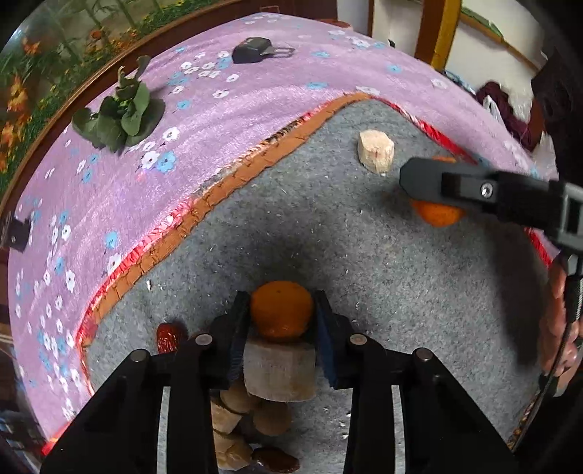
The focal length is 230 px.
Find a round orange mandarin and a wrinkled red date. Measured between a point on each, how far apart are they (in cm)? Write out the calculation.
Round orange mandarin: at (280, 313), depth ≈ 10.2 cm
Wrinkled red date: at (169, 337), depth ≈ 11.6 cm
Difference across the image ≈ 7.2 cm
Depth difference = 11.6 − 10.2 = 1.4 cm
Distance = √(difference across the image² + depth difference²) = √(7.2² + 1.4²) = 7.3 cm
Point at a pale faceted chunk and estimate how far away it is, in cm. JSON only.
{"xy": [376, 151], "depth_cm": 13.5}
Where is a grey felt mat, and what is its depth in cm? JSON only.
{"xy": [328, 233], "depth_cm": 14.1}
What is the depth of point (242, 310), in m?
0.100
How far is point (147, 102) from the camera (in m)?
0.184
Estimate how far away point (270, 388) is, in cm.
8.8
